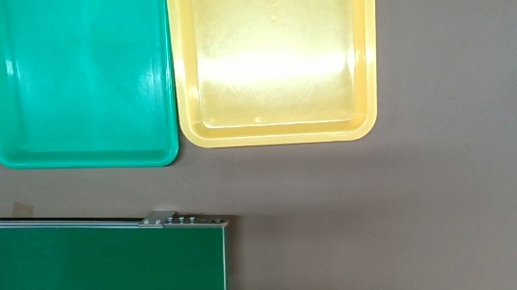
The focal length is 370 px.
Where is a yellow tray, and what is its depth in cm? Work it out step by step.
Position in the image: (273, 15)
Endpoints: (172, 43), (374, 40)
Span in pixels = √((374 − 172)² + (43 − 40)²) = 202 px
Real span ≈ 26.3 cm
Distance from the camera = focal length × real span / span in pixels = 370 × 26.3 / 202 = 48.2 cm
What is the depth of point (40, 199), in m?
0.539
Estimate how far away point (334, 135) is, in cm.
51.0
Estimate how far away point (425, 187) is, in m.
0.550
